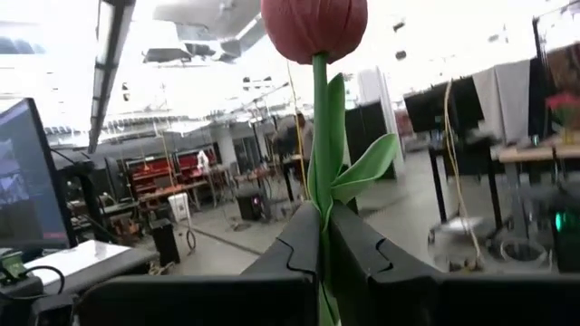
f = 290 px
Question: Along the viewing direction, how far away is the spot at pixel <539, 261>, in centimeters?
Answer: The camera is 214.3 centimeters from the spot at pixel <539, 261>.

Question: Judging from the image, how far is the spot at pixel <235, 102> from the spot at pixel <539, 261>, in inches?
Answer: ~187.4 inches

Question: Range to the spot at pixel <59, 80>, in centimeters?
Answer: I'd estimate 339.8 centimeters.

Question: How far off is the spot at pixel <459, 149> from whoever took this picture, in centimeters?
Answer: 247.9 centimeters or so.

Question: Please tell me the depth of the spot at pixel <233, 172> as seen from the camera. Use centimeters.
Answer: It's roughly 551.9 centimeters from the lens.

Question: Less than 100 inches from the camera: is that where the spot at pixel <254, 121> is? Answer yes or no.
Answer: no

